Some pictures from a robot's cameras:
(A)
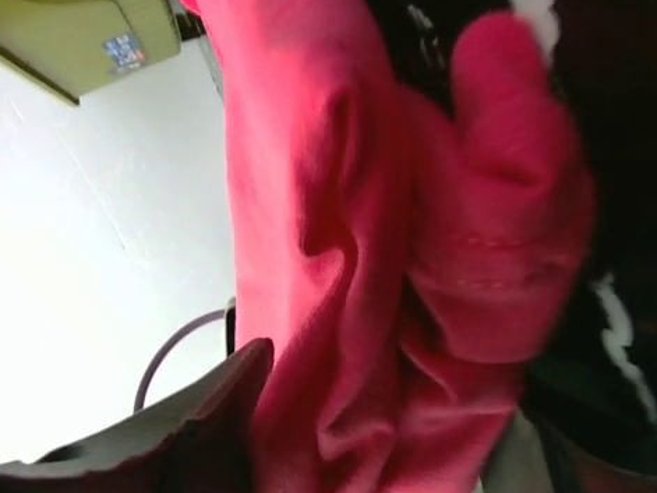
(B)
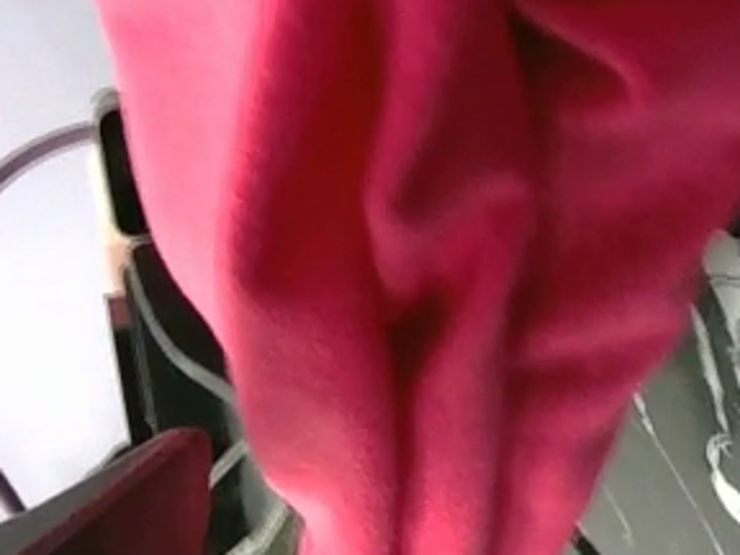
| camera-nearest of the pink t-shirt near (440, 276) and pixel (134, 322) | pink t-shirt near (440, 276) |
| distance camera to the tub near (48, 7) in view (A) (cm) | 44 |
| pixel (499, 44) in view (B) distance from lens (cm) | 8 |
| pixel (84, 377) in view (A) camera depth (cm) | 85 |
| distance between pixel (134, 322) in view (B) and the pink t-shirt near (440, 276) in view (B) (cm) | 19 |
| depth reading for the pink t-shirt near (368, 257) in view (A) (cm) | 8 |
